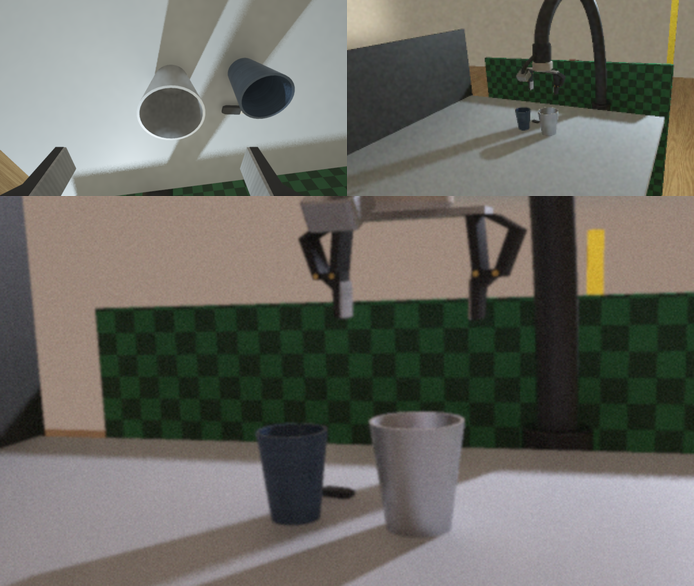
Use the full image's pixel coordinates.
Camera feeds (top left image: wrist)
What's the z-distance of the cup @ (170, 105) from the camera? Answer in a sentence.
The depth is 0.273 meters.

Nearer to camera: the point at (110, 150), or the plug @ (231, 109)? Answer in a sentence.
The plug @ (231, 109) is nearer the lens.

Find the distance between the plug @ (231, 109) and the cup @ (170, 105). Tell me briefly.
About 0.117 meters apart.

does the point at (213, 96) sit closer to the lens than the point at (137, 161) does
Write 1 for yes and 0 for no.
1

Where along the depth axis is the point at (147, 9), counting from the camera? Tell me briefly.
Roughly 0.228 meters from the viewpoint.

Is the point at (173, 148) out past 0.6 meters from the camera? Write 1 for yes and 0 for no.
0

